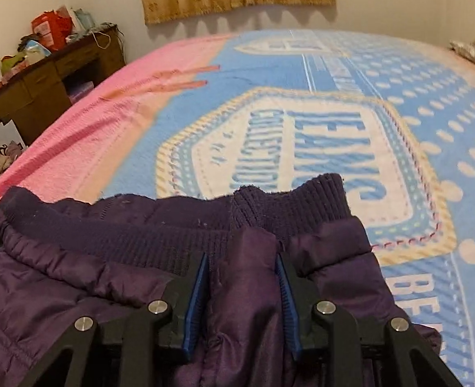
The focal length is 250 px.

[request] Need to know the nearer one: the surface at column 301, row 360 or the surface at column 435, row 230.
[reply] surface at column 301, row 360
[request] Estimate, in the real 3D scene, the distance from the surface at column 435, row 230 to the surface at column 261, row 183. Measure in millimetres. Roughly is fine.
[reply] 179
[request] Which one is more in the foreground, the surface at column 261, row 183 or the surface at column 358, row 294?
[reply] surface at column 358, row 294
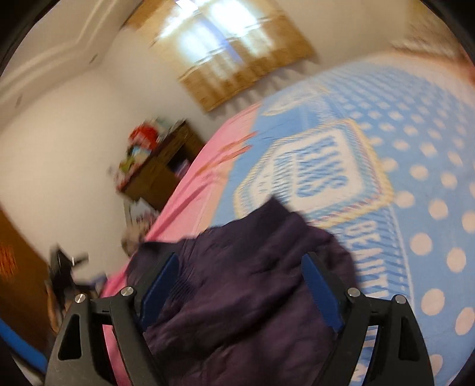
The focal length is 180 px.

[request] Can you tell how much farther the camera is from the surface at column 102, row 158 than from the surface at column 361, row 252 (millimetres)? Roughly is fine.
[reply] 1444
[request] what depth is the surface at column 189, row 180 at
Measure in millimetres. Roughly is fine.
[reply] 699
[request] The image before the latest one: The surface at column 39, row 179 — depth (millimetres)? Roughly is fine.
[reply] 319
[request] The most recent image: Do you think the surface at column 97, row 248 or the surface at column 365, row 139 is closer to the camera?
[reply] surface at column 365, row 139
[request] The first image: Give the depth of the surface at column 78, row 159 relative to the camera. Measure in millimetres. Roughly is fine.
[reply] 338
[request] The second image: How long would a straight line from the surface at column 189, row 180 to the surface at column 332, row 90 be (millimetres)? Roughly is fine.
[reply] 687
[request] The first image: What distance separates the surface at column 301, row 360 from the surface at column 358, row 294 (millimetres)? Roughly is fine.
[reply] 57
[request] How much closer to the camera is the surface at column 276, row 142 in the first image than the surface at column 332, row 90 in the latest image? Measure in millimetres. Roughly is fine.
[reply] 269
